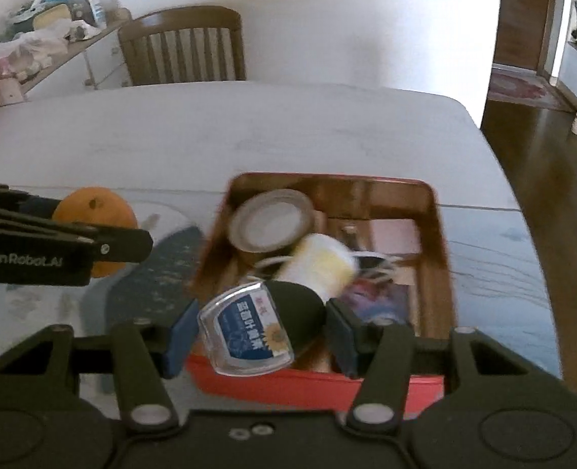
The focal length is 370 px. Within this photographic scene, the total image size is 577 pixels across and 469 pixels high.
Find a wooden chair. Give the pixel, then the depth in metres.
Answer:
(186, 44), 1.134 metres

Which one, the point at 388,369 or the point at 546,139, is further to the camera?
the point at 546,139

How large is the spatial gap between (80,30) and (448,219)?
1.168m

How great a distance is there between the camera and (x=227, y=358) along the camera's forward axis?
5.24 inches

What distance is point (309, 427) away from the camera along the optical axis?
0.056 m

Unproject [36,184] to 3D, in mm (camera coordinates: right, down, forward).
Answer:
(-370, -71, 462)

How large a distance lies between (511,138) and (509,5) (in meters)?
1.213

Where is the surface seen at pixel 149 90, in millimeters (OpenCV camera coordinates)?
(-260, -271, 639)

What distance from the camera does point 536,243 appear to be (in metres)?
1.267

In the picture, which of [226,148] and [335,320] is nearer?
[335,320]

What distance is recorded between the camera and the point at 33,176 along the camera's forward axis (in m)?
0.479

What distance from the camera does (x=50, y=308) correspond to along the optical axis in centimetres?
31.4

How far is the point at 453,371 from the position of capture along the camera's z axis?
7.6cm

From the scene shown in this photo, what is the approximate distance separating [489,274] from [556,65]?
9.491ft

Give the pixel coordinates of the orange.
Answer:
(94, 216)

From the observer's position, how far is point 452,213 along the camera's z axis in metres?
0.371

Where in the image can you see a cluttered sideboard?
(43, 25)

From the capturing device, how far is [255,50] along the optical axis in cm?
117.6

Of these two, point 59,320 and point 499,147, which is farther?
point 499,147

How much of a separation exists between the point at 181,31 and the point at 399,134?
0.973 m

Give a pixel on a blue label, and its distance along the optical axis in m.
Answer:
[251,333], 0.136 m
